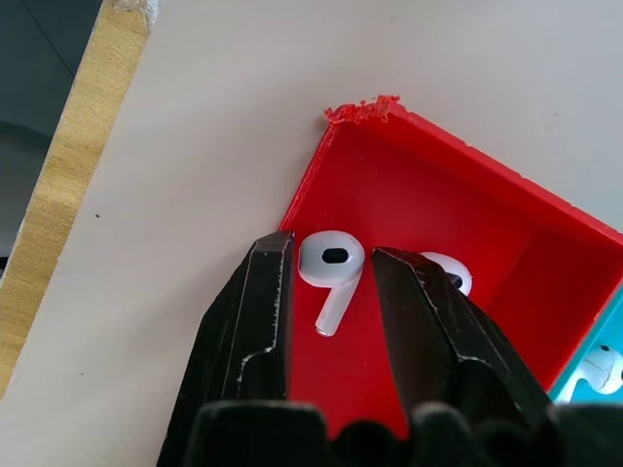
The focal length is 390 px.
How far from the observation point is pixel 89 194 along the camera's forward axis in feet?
0.335

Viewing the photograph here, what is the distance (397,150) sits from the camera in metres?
0.108

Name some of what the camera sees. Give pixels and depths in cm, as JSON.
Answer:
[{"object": "red tray", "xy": [468, 224], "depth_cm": 11.7}]

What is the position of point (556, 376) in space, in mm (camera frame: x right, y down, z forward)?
(61, 35, 93)

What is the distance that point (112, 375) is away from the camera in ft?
0.379

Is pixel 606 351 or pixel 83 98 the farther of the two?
pixel 606 351

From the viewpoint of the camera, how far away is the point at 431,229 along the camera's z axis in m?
0.115

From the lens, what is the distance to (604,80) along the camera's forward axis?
0.118 m

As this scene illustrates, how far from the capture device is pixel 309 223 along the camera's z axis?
111 millimetres

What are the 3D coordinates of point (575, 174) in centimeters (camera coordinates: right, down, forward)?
(8.5, -1.8, 12.1)

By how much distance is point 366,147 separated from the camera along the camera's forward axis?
107 mm

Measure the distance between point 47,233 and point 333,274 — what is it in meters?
0.078

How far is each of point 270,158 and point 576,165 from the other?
0.317ft

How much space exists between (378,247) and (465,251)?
0.095ft

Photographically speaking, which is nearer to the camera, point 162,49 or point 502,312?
point 162,49

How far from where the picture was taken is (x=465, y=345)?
2.51 inches

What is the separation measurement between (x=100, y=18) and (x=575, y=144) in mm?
140

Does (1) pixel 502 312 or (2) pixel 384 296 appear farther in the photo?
(1) pixel 502 312
